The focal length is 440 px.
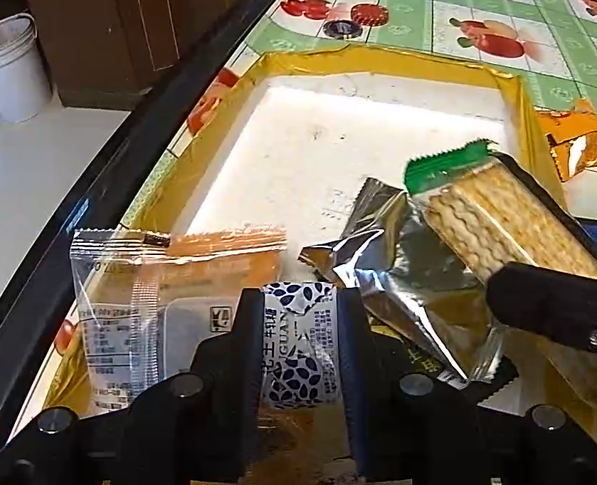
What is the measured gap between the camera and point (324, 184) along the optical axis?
0.828 feet

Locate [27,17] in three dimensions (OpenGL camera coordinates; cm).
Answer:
(-111.8, 87.7, -136.4)

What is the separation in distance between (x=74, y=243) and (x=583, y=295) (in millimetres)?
163

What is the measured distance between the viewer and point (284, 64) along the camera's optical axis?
0.29m

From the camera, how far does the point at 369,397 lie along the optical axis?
82 millimetres

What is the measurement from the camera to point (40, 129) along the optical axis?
1497mm

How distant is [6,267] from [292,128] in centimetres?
121.1

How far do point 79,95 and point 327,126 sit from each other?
1.59 meters

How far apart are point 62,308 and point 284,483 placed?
131 mm

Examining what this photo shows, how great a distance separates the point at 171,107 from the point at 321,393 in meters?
0.24

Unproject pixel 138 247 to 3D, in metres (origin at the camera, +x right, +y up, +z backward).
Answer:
(-0.057, -0.003, -0.149)

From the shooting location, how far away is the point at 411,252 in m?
0.18

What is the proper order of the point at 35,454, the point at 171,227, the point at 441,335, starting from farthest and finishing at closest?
the point at 171,227
the point at 441,335
the point at 35,454

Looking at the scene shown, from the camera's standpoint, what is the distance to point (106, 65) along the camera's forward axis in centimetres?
136.8

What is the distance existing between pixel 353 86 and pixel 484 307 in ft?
0.62

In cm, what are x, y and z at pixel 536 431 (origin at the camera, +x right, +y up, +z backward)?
(4.3, -3.6, -6.6)

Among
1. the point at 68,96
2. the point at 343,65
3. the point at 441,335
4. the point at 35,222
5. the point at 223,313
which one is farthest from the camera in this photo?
the point at 68,96

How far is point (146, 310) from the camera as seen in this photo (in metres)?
0.13

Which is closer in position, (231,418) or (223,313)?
(231,418)

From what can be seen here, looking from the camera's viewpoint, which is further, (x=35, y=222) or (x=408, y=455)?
(x=35, y=222)

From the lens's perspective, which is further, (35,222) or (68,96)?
(68,96)

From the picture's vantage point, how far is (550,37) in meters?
0.38

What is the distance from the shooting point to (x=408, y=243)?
187mm
